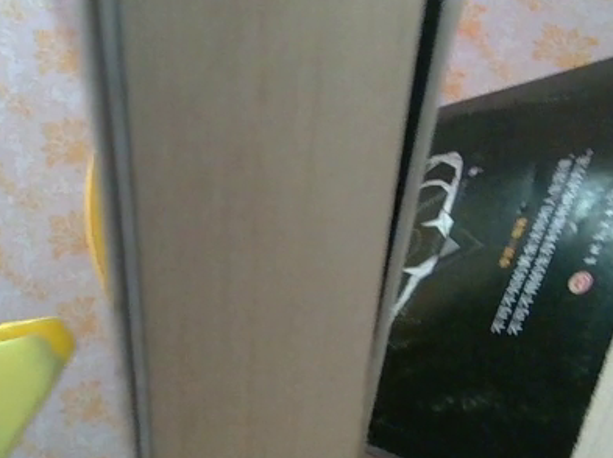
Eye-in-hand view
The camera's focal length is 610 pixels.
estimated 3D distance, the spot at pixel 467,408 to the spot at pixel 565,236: 5.6 centimetres.
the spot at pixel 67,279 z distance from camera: 62.9 centimetres.
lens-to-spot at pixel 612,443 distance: 14.6 centimetres.
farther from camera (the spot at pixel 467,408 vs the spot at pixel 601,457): The spot at pixel 467,408.
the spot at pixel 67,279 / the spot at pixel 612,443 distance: 58.2 centimetres.
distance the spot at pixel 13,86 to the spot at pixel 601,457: 61.4 centimetres.
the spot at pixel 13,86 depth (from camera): 59.9 centimetres.
